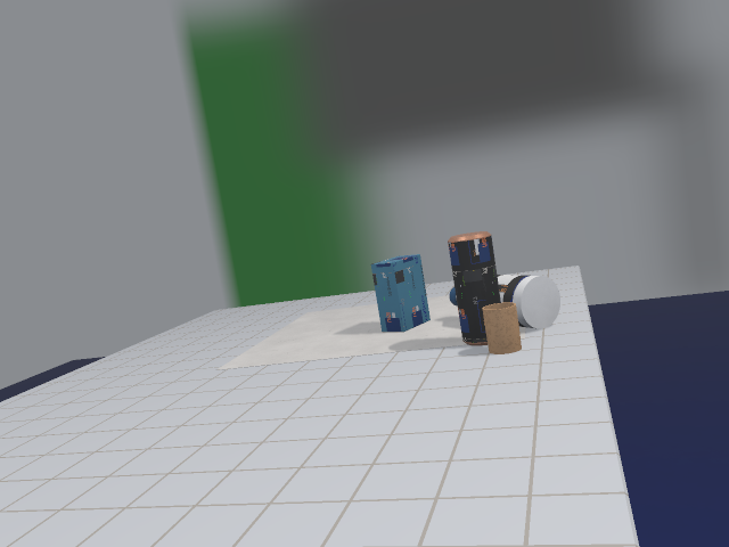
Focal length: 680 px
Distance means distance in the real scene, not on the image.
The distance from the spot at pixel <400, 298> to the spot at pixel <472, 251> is 0.194 metres.
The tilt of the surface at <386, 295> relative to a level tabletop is 90°.
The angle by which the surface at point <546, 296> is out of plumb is 0°.
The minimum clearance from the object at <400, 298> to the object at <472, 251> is 0.134 metres.
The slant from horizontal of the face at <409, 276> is 90°.
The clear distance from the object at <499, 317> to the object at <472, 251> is 0.013 metres.
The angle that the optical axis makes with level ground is 6°.
